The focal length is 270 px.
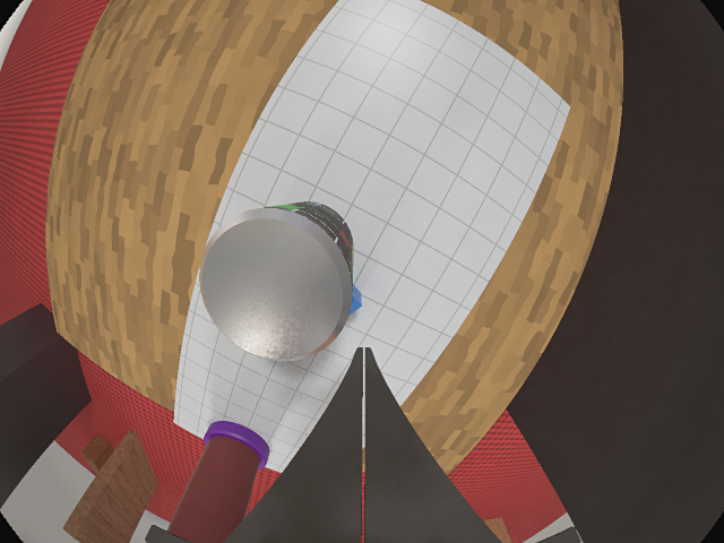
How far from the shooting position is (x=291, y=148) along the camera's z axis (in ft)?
0.638

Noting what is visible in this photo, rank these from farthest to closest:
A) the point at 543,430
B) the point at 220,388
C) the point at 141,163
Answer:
the point at 543,430 → the point at 220,388 → the point at 141,163

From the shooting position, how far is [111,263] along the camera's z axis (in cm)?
21.4

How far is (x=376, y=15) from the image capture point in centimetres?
16.0

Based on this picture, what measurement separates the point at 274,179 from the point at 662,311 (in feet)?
1.957

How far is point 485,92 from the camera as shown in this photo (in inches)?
7.16

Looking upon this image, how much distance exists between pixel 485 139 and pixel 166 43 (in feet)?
1.086

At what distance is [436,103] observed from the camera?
186mm

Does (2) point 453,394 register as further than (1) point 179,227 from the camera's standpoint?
Yes

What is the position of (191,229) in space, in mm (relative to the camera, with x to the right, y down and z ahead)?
(-154, -38, 210)

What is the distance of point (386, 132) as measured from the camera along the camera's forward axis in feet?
0.633

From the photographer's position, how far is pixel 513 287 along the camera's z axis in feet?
0.766

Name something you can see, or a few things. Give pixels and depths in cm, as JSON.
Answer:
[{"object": "can", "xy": [279, 279], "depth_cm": 11.0}]

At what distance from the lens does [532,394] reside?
0.504 m

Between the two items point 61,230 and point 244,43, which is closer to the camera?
point 244,43

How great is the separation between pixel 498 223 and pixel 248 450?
14.45 inches

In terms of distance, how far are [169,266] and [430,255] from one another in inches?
9.72

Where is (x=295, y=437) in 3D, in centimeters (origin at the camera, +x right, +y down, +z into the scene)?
(-8.1, 20.2, 28.0)
